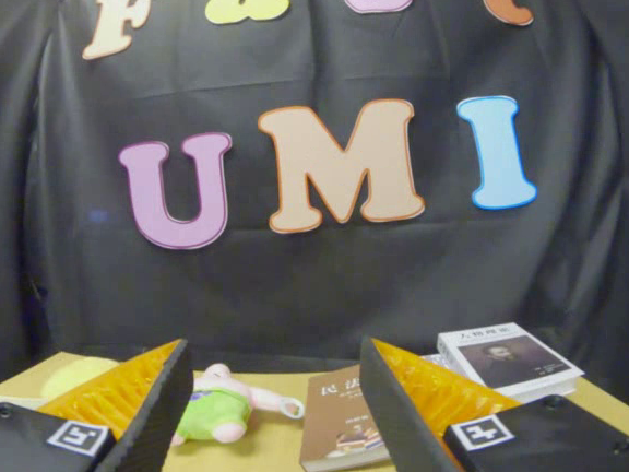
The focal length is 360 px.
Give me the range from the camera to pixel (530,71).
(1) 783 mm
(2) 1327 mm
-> 1
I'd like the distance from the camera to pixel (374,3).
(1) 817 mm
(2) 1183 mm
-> 1
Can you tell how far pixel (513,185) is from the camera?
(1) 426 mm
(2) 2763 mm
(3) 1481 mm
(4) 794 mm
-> 4
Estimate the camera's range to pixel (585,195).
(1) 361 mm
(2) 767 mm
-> 2
